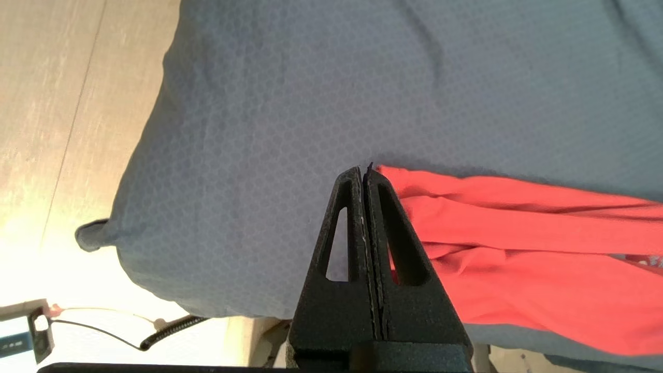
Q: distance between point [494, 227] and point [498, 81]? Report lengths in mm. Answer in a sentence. The Euclidean distance from point [494, 227] to point [498, 81] measures 125 mm.
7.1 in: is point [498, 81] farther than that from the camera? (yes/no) yes
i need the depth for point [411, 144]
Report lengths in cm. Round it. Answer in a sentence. From where the picture was taken, point [411, 144] is about 26 cm away.
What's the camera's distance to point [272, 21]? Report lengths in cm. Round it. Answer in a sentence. The camera sees point [272, 21] at a depth of 24 cm.
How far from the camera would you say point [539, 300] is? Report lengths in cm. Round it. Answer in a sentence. Point [539, 300] appears at a camera distance of 28 cm.
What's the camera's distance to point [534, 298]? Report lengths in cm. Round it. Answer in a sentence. In this image, the depth of point [534, 298] is roughly 28 cm.
